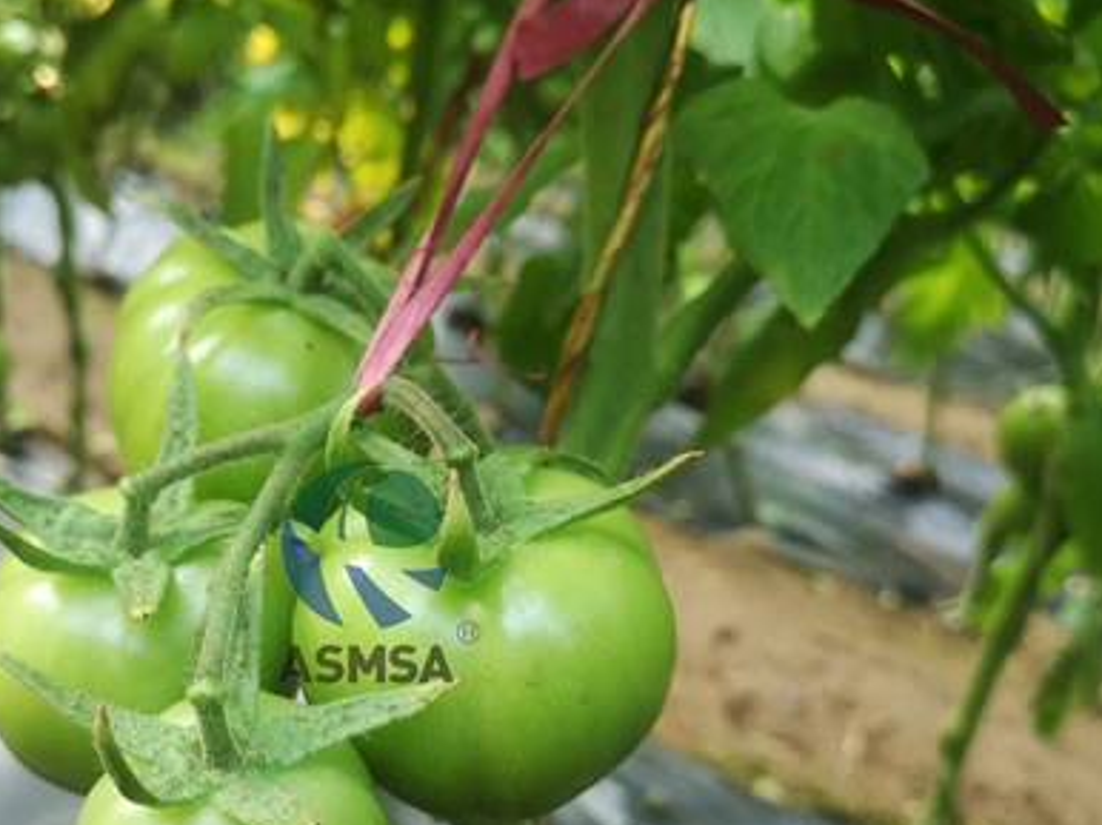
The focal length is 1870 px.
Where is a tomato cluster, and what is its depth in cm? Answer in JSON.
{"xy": [461, 629], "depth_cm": 33.8}
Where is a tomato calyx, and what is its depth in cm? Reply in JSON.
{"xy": [244, 755], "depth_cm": 32.6}
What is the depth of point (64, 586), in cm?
34.9
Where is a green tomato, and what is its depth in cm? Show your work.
Location: (506, 660)
Endpoints: (289, 672), (672, 646)
Span in pixels = √((672 − 289)² + (672 − 646)²) = 384 px
True span ≈ 7.0 cm
Depth = focal length × true span / span in pixels = 1870 × 7.0 / 384 = 34.1 cm
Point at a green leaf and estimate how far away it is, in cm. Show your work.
Location: (800, 184)
Endpoints: (692, 104), (880, 241)
Span in pixels = √((880 − 692)² + (241 − 104)²) = 233 px
True span ≈ 5.1 cm
Depth = focal length × true span / span in pixels = 1870 × 5.1 / 233 = 40.9 cm
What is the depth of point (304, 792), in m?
0.330
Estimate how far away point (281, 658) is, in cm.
35.5
